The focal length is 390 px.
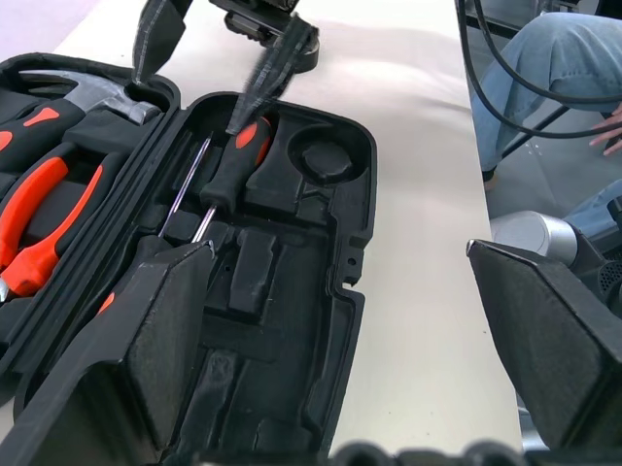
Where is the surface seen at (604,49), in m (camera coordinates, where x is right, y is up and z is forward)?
(0.680, 0.431, 0.882)

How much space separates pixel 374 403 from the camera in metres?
0.200

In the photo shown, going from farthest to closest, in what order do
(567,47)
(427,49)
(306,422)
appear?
(567,47) > (427,49) > (306,422)

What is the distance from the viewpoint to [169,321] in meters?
0.072

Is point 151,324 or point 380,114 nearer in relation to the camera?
point 151,324

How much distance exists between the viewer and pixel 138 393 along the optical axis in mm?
61

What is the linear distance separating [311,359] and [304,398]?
0.065 ft

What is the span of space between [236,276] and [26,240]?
0.391 ft

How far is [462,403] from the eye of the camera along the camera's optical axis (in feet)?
0.673

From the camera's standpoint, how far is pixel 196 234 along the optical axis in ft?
0.712

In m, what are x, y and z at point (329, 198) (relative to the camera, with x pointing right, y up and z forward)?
(0.012, 0.023, 0.251)

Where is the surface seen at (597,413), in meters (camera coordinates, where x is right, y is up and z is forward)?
(0.046, -0.029, 0.061)

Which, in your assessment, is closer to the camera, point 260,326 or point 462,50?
point 260,326

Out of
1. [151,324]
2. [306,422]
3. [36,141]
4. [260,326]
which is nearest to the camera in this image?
[151,324]

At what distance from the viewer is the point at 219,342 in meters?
0.198

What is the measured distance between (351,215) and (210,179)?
9.3cm

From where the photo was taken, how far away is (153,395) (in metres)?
0.065

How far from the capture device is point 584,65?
90.5 centimetres

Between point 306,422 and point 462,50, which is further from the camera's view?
point 462,50

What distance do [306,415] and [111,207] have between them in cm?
15.5

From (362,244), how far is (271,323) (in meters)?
0.069

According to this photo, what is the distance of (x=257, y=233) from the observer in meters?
0.223

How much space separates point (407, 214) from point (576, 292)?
0.208 m
